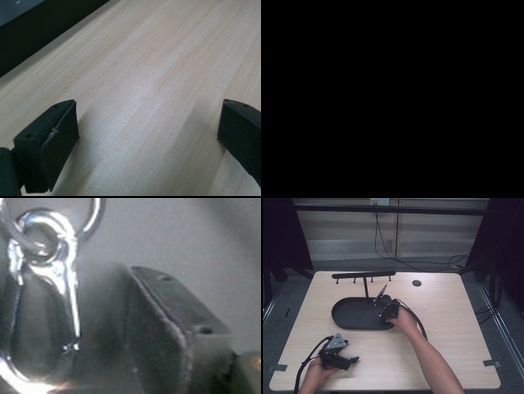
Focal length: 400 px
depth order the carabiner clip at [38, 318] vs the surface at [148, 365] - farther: carabiner clip at [38, 318]
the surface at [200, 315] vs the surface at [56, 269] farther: surface at [56, 269]
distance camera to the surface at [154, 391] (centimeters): 8.6
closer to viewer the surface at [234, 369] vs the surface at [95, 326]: surface at [234, 369]
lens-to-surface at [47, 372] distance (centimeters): 11.3
